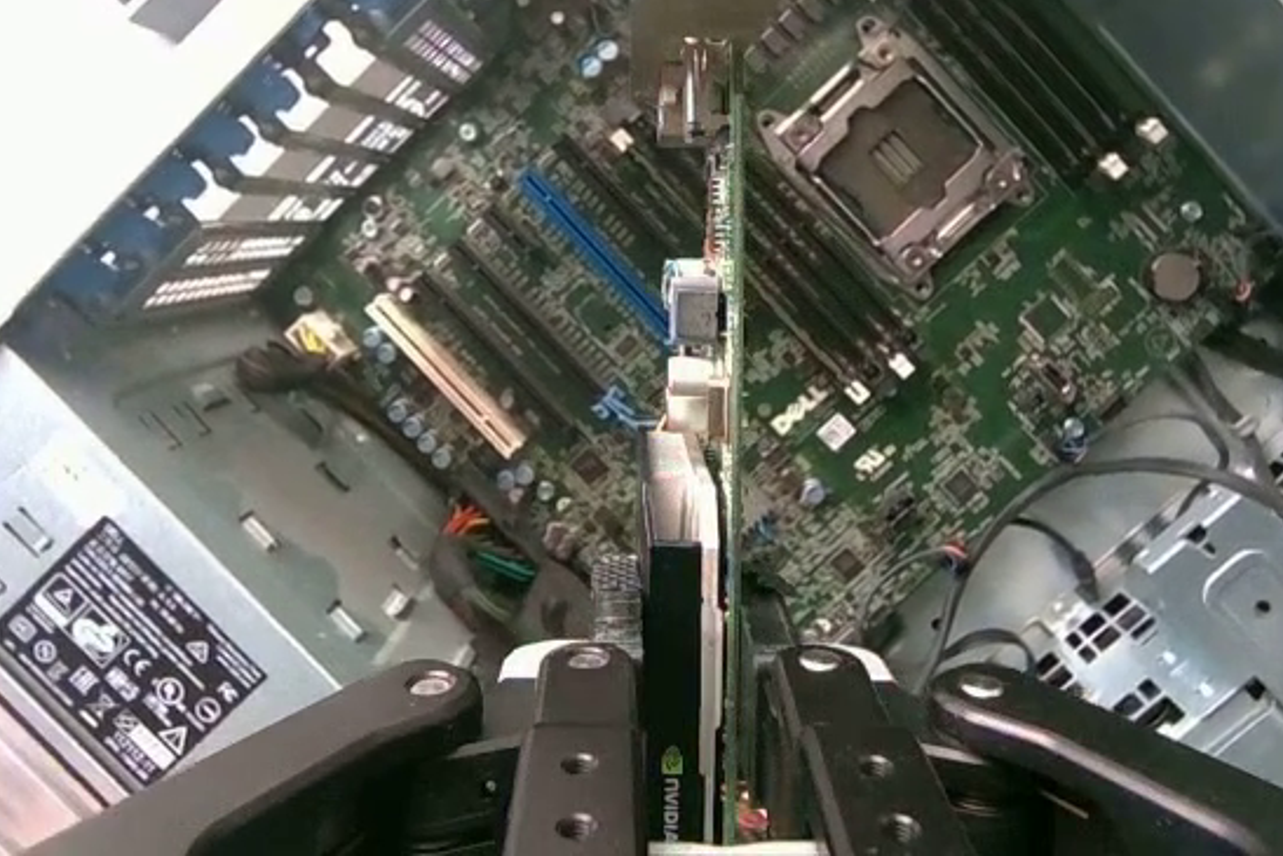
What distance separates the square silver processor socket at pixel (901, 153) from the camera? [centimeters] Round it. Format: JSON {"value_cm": 38}
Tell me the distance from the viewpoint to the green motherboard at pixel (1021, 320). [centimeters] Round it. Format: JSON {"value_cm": 38}
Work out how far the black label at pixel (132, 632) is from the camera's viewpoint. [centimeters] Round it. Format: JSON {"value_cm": 26}
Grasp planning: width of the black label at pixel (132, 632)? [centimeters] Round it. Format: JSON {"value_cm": 6}
